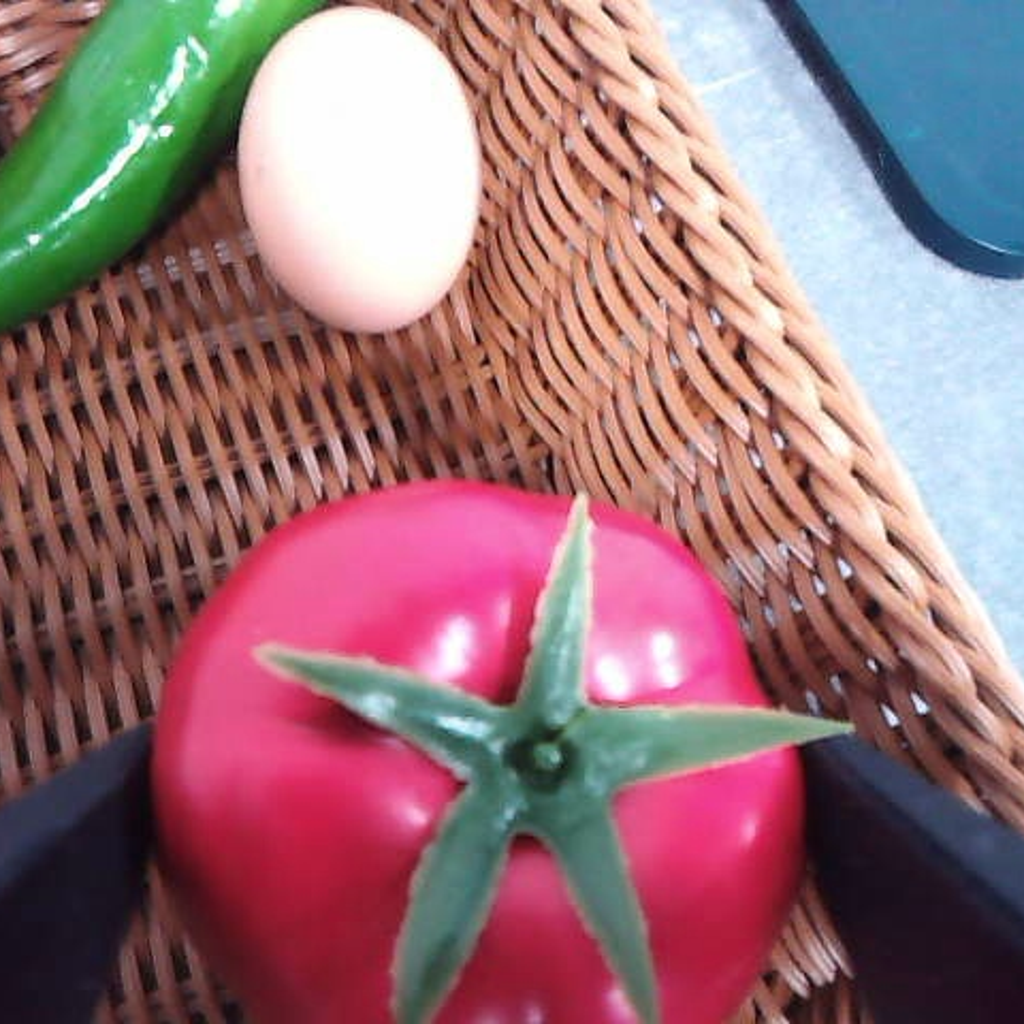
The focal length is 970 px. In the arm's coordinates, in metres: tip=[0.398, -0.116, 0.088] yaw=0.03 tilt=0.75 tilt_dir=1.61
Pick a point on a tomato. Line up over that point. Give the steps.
Tomato: at (476, 758)
Where the gripper would land: (489, 746)
Offset right in the picture: about -0.001 m
Offset up in the picture: about -0.006 m
Picture right, in the arm's axes = (cos(yaw), sin(yaw)) = (cos(0.03), sin(0.03)) = (1.000, 0.030)
Picture up, in the arm's axes = (-sin(yaw), cos(yaw)) = (-0.030, 1.000)
Move = offset right * picture right + offset up * picture up = -0.001 * (1.000, 0.030) + (-0.006) * (-0.030, 1.000) = (-0.001, -0.006) m
Goal = tip + move = (0.398, -0.116) + (-0.001, -0.006) = (0.397, -0.122) m
Distance to move = sqrt((-0.001)^2 + (-0.006)^2) = 0.006 m
Lined up already (within 0.02 m)? 0.006 < 0.02, so yes
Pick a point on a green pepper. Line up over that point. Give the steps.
Green pepper: at (39, 182)
Where the gripper would land: (489, 746)
Offset right in the picture: about -0.081 m
Offset up in the picture: about 0.103 m
Picture right, in the arm's axes = (cos(yaw), sin(yaw)) = (cos(0.03), sin(0.03)) = (1.000, 0.030)
Picture up, in the arm's axes = (-sin(yaw), cos(yaw)) = (-0.030, 1.000)
Move = offset right * picture right + offset up * picture up = -0.081 * (1.000, 0.030) + 0.103 * (-0.030, 1.000) = (-0.084, 0.101) m
Goal = tip + move = (0.398, -0.116) + (-0.084, 0.101) = (0.314, -0.015) m
Distance to move = sqrt((-0.084)^2 + 0.101^2) = 0.131 m
Lined up already (within 0.02 m)? 0.131 >= 0.02, so no
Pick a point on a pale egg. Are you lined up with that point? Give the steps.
Pale egg: at (359, 167)
Where the gripper would land: (489, 746)
Offset right in the picture: about -0.021 m
Offset up in the picture: about 0.097 m
Picture right, in the arm's axes = (cos(yaw), sin(yaw)) = (cos(0.03), sin(0.03)) = (1.000, 0.030)
Picture up, in the arm's axes = (-sin(yaw), cos(yaw)) = (-0.030, 1.000)
Move = offset right * picture right + offset up * picture up = -0.021 * (1.000, 0.030) + 0.097 * (-0.030, 1.000) = (-0.024, 0.096) m
Goal = tip + move = (0.398, -0.116) + (-0.024, 0.096) = (0.374, -0.020) m
Distance to move = sqrt((-0.024)^2 + 0.096^2) = 0.099 m
Lined up (within 0.02 m)? 0.099 >= 0.02, so no
